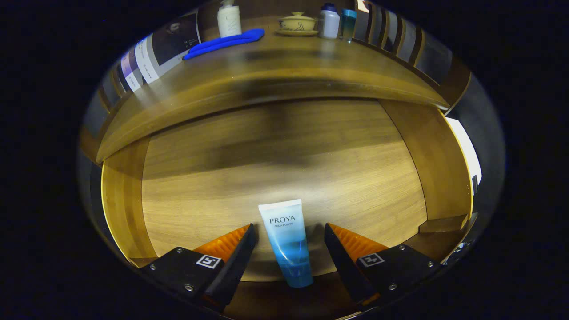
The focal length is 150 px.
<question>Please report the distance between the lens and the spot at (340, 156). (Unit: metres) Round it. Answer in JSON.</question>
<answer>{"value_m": 0.19}</answer>
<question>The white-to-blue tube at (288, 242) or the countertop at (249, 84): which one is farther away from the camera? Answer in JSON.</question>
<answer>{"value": "white-to-blue tube"}</answer>
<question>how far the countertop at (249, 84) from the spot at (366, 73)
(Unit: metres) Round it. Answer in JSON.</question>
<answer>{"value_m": 0.11}</answer>
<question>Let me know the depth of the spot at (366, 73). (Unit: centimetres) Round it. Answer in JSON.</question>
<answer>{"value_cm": 9}</answer>
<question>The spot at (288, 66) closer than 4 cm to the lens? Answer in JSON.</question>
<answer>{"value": false}</answer>
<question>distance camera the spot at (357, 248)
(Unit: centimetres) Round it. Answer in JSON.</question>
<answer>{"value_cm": 9}</answer>
